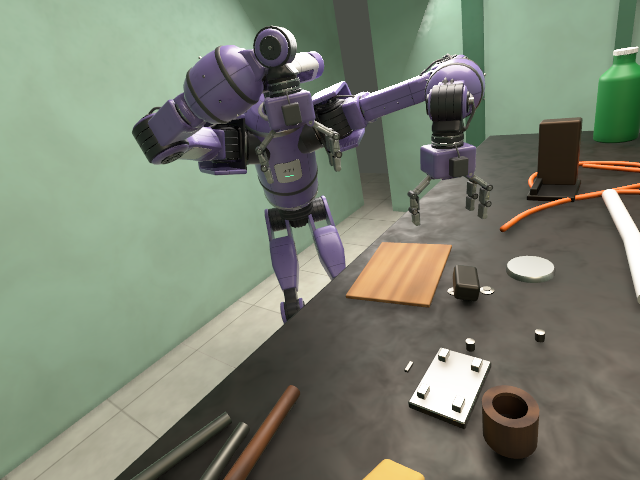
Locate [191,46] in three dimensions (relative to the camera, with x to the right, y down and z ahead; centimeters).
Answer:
(-69.1, -104.0, 209.2)

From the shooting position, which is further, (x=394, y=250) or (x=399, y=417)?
(x=394, y=250)

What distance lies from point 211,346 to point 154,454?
1.577m

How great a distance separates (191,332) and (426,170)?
6.242 feet

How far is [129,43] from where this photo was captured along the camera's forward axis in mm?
1838

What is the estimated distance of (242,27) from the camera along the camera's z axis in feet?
7.689

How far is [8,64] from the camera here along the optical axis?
149.4 cm

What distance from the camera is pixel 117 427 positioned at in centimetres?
175.6

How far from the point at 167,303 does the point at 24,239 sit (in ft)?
2.467

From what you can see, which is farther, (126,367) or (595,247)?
(126,367)

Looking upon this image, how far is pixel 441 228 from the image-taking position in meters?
1.176

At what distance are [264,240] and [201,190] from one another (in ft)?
2.001

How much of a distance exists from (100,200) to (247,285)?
107.7 cm

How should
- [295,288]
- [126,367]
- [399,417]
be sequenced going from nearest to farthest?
[399,417], [295,288], [126,367]

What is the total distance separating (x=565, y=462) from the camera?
504mm

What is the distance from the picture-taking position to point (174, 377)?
6.519 feet

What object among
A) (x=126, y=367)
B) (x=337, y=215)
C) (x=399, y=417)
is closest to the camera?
(x=399, y=417)

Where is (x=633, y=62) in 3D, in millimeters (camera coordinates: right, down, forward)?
(1173, -664, 1456)

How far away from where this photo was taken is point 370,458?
1.837 feet

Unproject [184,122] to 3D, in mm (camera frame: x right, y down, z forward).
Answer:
(-273, -236, 783)

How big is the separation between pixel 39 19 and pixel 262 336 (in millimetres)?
1733

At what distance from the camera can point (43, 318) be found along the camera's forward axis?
1.682 m

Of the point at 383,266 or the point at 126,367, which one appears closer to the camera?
the point at 383,266
